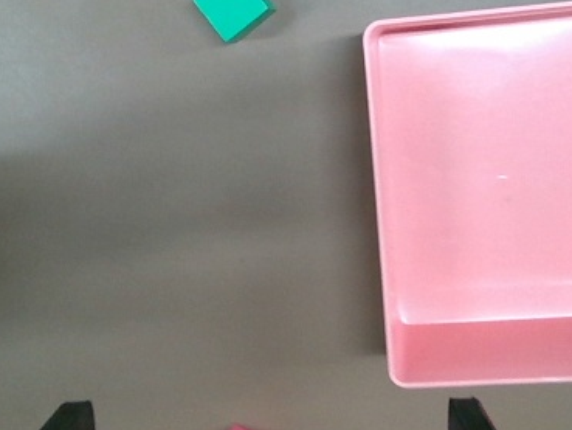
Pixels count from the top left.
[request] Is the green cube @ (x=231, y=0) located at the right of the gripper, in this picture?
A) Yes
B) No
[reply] B)
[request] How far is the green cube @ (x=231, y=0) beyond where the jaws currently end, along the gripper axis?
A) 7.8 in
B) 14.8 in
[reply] B)
